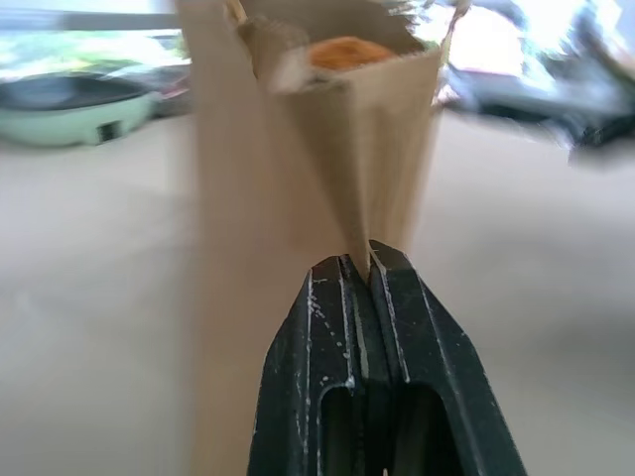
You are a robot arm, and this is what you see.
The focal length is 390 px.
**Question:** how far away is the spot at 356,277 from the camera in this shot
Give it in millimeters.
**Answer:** 78 millimeters.

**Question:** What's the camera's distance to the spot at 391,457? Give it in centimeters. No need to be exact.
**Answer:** 6 centimeters.

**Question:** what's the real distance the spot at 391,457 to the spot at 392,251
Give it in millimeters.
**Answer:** 37 millimeters.

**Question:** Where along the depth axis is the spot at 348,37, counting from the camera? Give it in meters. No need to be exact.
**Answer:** 0.19 meters.

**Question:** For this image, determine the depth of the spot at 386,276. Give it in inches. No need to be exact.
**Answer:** 3 inches.

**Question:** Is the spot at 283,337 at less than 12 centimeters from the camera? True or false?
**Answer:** True.

